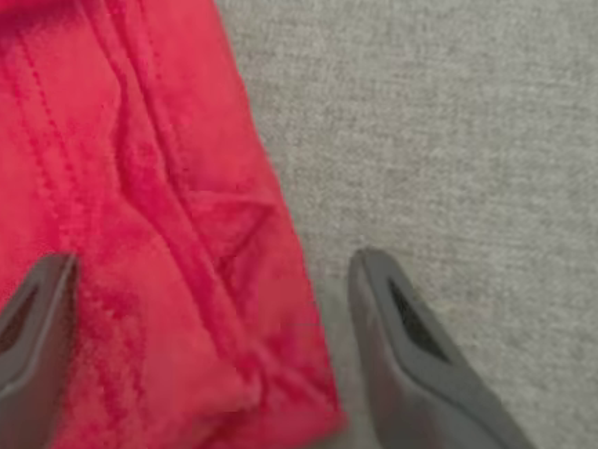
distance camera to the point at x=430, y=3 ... 5.1 in
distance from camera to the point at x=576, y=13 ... 5.1 in
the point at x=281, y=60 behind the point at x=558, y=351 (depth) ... 1.1 in
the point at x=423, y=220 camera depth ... 4.1 in
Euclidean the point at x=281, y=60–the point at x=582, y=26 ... 2.1 in
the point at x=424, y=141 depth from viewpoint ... 4.4 in
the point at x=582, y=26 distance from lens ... 5.0 in
